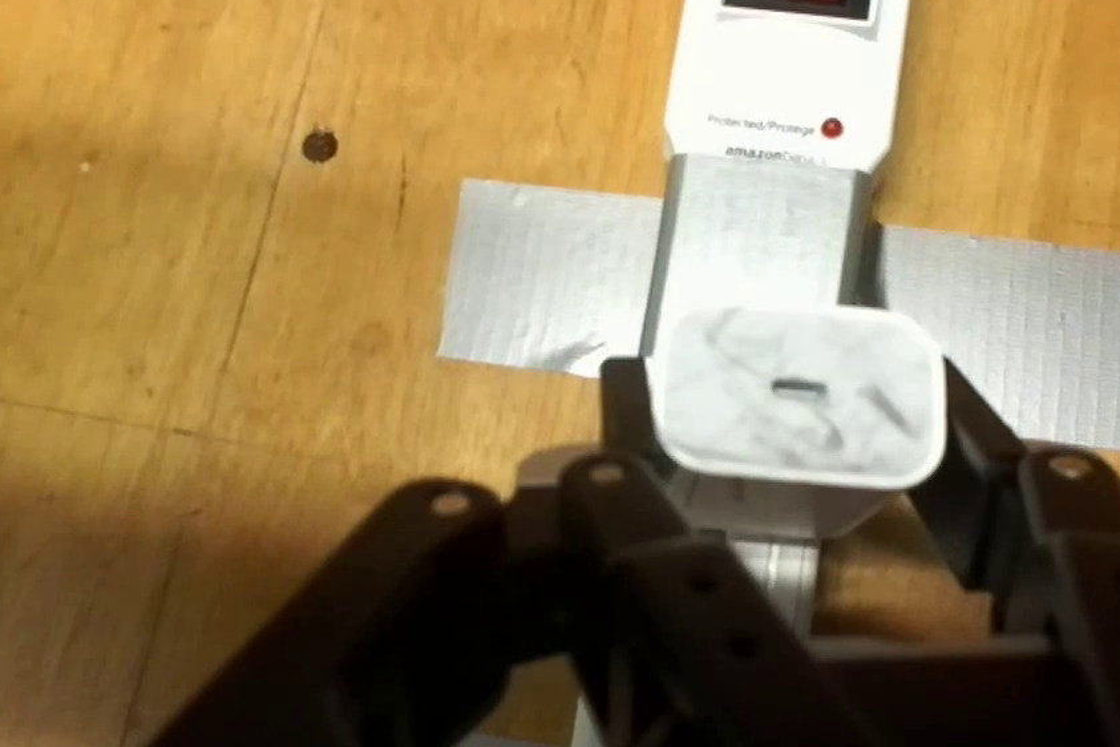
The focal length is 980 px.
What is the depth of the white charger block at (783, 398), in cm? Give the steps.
True size ≈ 4.2 cm
Edge pixels: (651, 398), (945, 398)
Size in the image = 945 - 651 = 294 px
Distance from the camera = focal length × true size / size in the image = 980 × 4.2 / 294 = 14.0 cm
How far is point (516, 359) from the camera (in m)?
0.24
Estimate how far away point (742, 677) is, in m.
0.08
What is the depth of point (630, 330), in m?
0.23
